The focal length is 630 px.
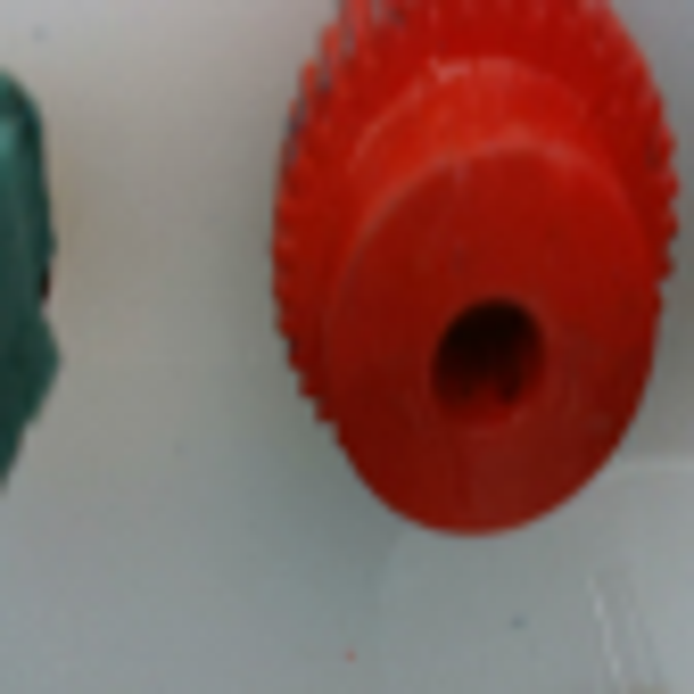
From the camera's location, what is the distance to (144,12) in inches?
8.49
